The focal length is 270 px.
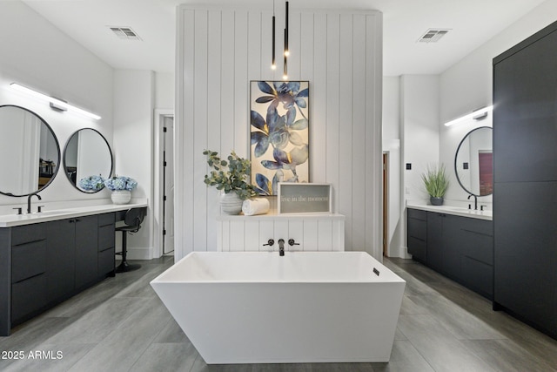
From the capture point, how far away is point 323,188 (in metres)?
2.63

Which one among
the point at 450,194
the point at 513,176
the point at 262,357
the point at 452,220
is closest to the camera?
the point at 262,357

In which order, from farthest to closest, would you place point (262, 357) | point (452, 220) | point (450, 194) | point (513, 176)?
1. point (450, 194)
2. point (452, 220)
3. point (513, 176)
4. point (262, 357)

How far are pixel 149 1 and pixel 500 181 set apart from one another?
3.74 m

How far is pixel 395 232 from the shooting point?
4332mm

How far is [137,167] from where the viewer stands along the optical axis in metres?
4.14

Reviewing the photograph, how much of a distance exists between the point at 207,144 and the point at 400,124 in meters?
3.17

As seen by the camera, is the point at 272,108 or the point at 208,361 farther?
the point at 272,108

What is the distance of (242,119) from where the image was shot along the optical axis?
2768mm

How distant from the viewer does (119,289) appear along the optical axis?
302 centimetres

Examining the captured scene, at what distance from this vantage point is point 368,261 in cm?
222

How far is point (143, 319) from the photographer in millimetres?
2359

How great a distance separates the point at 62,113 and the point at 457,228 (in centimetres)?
493

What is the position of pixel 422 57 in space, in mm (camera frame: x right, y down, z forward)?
(2005, -1781, 3762)

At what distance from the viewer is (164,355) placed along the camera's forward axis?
184cm

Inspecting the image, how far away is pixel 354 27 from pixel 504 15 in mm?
1608

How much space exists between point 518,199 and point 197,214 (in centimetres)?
288

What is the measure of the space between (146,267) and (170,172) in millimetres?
1541

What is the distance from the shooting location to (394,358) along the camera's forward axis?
71.1 inches

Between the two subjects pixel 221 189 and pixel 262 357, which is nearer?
pixel 262 357

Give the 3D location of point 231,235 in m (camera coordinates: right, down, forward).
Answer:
(-0.42, 0.44, 2.42)

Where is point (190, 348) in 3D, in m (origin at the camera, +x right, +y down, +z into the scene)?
(-0.63, 1.16, 1.93)

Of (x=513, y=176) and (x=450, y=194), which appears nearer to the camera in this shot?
(x=513, y=176)
